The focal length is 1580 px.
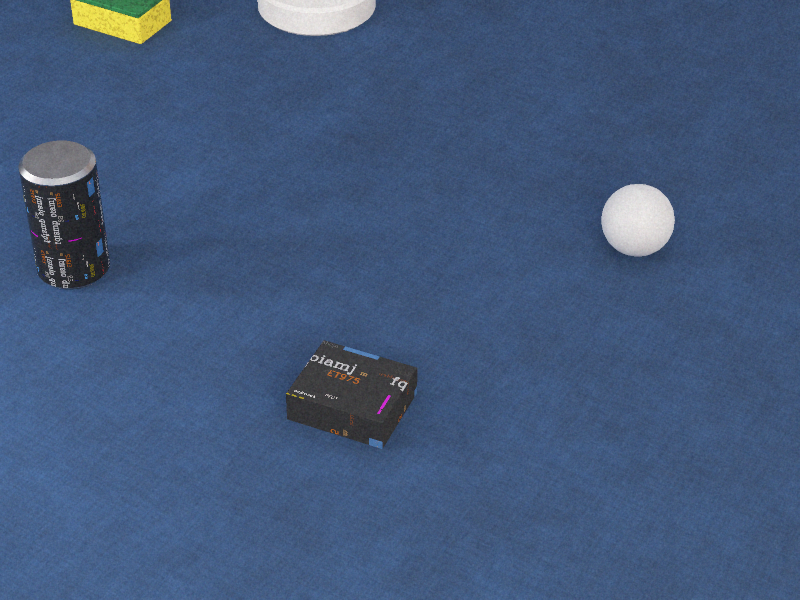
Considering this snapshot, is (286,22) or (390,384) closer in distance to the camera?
(390,384)

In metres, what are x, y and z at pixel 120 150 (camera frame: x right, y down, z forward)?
(-0.282, -0.151, 1.590)

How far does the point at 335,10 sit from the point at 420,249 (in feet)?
1.31

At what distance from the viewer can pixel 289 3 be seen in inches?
68.96

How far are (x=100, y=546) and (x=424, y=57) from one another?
0.75m

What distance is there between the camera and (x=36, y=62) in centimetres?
171.8

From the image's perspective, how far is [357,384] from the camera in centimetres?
128.3

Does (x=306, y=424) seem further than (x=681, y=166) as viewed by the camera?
No

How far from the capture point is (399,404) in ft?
4.20

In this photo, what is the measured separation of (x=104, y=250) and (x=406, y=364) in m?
0.31

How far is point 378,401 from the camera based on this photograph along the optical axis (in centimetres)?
126.8

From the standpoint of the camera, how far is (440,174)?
156.3 cm

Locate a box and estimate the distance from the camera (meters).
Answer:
(352, 394), 1.274 meters

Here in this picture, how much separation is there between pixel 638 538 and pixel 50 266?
573 mm

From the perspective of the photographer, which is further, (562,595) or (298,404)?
(298,404)

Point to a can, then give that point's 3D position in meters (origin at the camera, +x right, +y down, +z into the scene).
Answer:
(65, 214), at (-0.289, -0.074, 1.363)

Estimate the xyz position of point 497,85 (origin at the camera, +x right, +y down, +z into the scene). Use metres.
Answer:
(0.104, -0.230, 1.690)

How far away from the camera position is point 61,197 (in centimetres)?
135.1

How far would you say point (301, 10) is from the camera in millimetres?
1745
